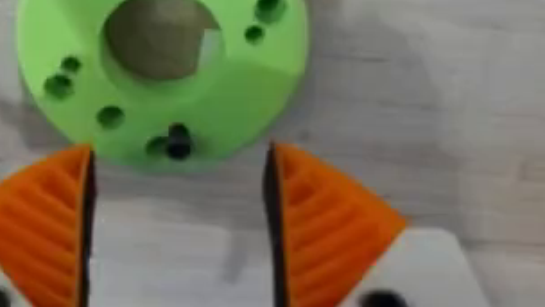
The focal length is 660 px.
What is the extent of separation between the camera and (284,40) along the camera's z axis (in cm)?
20.0

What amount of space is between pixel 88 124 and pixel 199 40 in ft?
0.150

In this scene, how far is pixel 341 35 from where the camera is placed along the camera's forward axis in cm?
22.3

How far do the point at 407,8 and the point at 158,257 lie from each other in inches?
5.22

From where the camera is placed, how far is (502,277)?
288 mm

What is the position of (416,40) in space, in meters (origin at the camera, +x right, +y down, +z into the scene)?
(0.047, -0.038, 0.228)

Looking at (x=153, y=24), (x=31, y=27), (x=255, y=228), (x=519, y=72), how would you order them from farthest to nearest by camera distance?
1. (x=255, y=228)
2. (x=519, y=72)
3. (x=153, y=24)
4. (x=31, y=27)

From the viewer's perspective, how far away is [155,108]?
20.6 cm

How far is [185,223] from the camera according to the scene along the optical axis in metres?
0.255

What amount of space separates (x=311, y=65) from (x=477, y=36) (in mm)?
55

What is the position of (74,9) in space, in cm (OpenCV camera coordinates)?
(-5.8, -4.2, 18.5)

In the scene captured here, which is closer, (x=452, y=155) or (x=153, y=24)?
(x=153, y=24)

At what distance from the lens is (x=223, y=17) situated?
193 mm

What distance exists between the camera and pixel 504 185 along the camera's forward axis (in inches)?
10.39

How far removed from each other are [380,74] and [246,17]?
6.0 cm

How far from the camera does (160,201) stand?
0.248m

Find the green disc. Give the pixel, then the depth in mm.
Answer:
[162,18], 209 mm

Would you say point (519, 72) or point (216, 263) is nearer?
point (519, 72)
